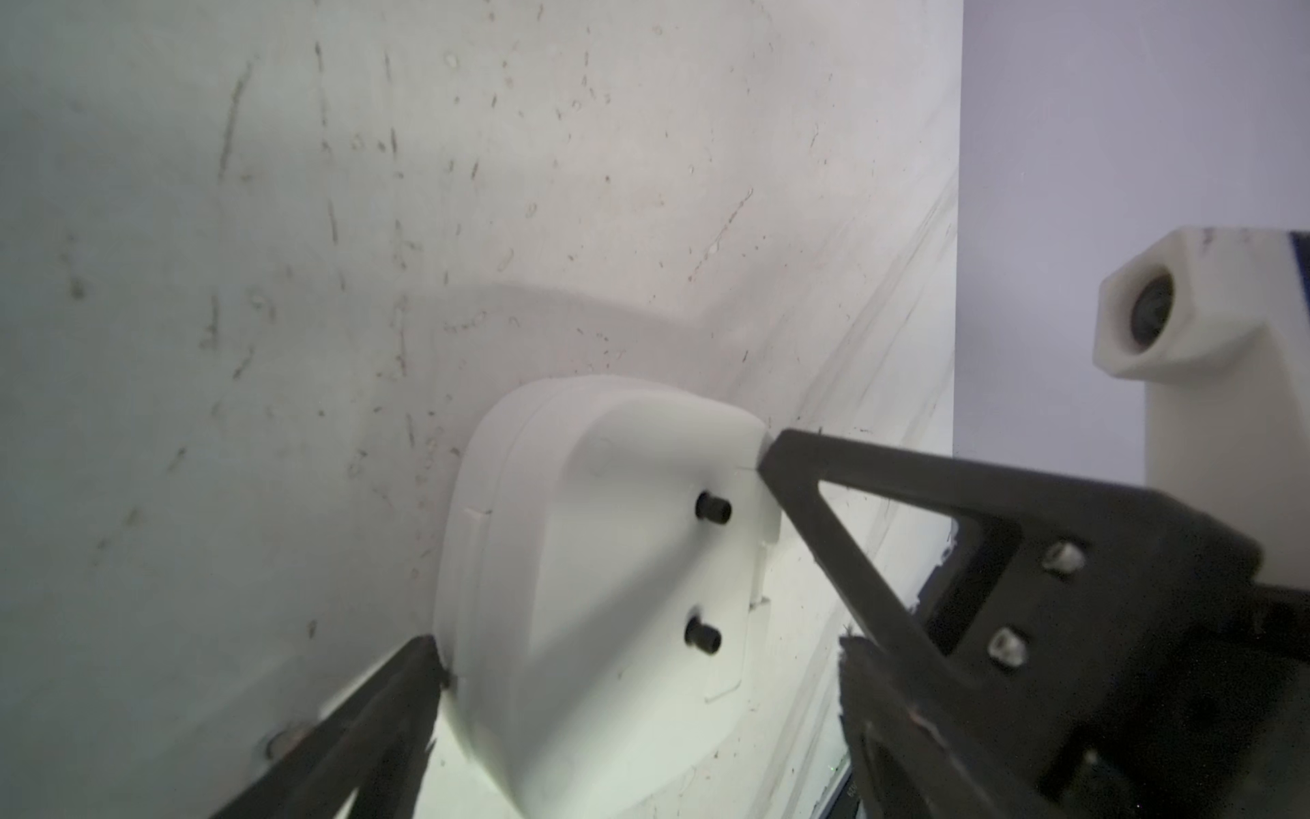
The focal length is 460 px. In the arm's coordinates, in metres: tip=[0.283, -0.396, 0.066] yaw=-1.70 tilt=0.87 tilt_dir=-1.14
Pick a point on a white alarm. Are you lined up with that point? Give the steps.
White alarm: pixel (603, 568)
Spot straight below the gripper: (616, 646)
Error right in the picture ~ -0.004 m
Error up in the picture ~ 0.018 m
Picture right, in the arm's axes = (cos(yaw), sin(yaw)) = (cos(-1.70), sin(-1.70)) = (-0.129, -0.992)
Picture up, in the arm's axes = (-sin(yaw), cos(yaw)) = (0.992, -0.129)
Move = error right * picture right + error up * picture up = -0.004 * (-0.129, -0.992) + 0.018 * (0.992, -0.129) = (0.018, 0.002) m
Target = tip + move = (0.283, -0.396) + (0.018, 0.002) = (0.301, -0.394) m
Distance to move = sqrt(0.018**2 + 0.002**2) = 0.018 m
Lined up (within 0.02 m)? 0.018 < 0.02, so yes
